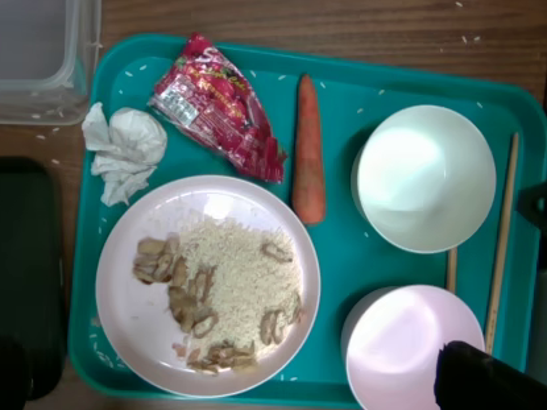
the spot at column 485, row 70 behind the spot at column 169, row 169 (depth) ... 6.1 centimeters.
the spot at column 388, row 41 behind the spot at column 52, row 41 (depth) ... 6.3 centimeters.
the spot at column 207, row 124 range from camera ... 35.2 centimeters.
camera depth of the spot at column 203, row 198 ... 35.9 centimeters.
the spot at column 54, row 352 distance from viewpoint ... 34.0 centimeters.
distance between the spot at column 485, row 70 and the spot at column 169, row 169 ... 31.1 centimeters.
